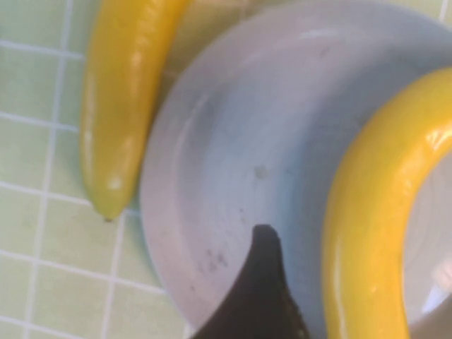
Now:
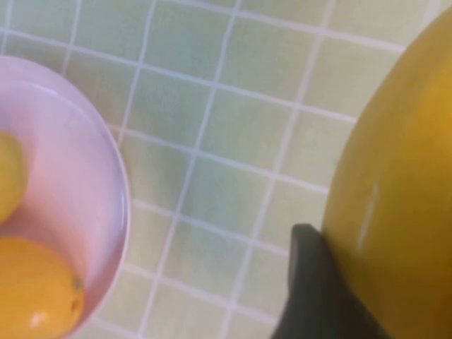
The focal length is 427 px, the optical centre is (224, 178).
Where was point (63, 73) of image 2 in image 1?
out of view
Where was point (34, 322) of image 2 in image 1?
out of view
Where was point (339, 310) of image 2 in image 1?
on the gripper
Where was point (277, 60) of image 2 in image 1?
out of view
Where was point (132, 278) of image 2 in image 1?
out of view
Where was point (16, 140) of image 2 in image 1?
out of view
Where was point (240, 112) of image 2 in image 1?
out of view
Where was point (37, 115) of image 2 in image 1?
out of view
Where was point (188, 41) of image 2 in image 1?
out of view
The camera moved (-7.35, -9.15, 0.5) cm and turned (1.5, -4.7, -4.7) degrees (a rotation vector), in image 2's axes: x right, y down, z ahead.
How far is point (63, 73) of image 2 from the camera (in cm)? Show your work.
Same point in image 1: out of view, so can't triangulate
Depth ≈ 28.9 cm
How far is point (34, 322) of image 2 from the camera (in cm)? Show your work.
Same point in image 1: out of view, so can't triangulate
Depth ≈ 23.9 cm
